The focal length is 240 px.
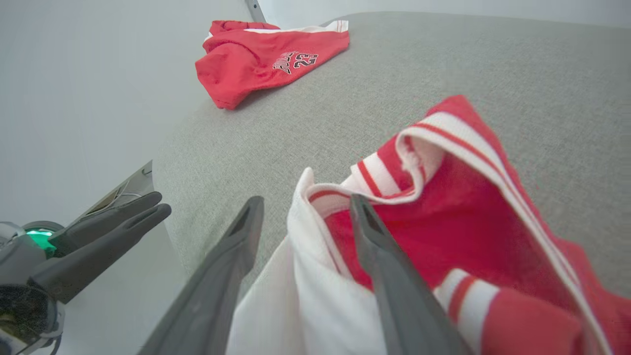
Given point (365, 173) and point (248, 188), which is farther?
point (248, 188)

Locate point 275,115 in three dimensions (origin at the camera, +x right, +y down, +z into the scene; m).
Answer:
(-0.043, -0.068, 0.269)

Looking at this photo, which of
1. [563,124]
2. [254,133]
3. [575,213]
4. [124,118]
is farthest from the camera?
[124,118]

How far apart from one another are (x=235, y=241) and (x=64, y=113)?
2.785 feet

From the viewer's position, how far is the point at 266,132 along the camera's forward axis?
256 millimetres

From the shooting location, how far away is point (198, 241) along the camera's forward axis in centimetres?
21.8

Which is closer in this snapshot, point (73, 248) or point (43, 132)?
point (73, 248)

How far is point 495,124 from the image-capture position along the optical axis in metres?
0.159

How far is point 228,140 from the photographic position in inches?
10.95

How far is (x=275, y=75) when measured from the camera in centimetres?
30.3

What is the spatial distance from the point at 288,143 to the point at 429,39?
7.94 inches

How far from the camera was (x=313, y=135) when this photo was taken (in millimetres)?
226

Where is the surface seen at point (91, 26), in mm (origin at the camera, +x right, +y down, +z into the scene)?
(-565, -382, 582)

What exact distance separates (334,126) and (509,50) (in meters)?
0.173

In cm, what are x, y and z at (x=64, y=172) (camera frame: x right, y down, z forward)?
(-70.5, -1.2, 65.8)

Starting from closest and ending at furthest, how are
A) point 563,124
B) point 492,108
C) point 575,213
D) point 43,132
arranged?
point 575,213 < point 563,124 < point 492,108 < point 43,132

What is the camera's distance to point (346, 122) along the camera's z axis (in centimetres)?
22.0

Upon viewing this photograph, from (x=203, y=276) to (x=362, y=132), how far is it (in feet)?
0.550

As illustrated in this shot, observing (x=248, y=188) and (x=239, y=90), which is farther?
(x=239, y=90)

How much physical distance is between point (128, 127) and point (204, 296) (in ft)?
2.914

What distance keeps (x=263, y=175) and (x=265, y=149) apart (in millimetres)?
33

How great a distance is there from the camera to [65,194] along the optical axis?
2.216 feet

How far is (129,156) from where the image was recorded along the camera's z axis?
76.9 centimetres
